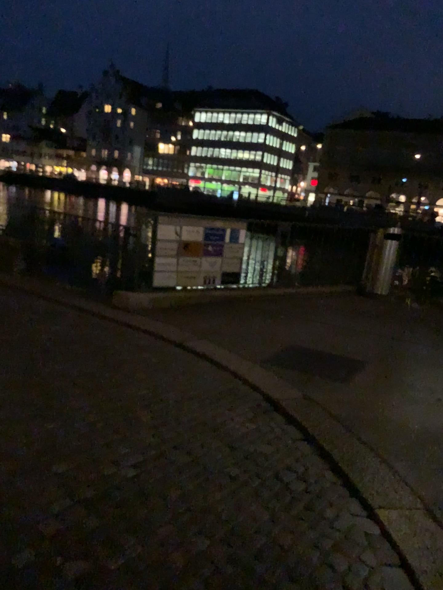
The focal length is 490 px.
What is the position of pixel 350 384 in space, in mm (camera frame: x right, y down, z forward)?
(1092, 810, 4156)

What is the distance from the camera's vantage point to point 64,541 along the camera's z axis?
195 cm

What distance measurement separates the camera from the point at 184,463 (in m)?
2.67

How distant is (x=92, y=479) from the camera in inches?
94.2

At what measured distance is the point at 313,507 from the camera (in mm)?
2400

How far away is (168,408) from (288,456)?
0.91 meters

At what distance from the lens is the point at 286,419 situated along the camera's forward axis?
345 cm

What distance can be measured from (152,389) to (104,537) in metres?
1.71

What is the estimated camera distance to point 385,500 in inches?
99.2

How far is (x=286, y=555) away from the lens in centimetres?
202

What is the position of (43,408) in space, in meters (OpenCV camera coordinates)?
(-1.11, 0.75, 3.10)

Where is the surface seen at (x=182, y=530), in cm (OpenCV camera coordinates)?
(-16, 103, 210)

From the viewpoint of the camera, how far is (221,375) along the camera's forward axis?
423 cm

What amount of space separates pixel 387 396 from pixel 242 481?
185cm

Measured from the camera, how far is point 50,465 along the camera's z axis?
246cm
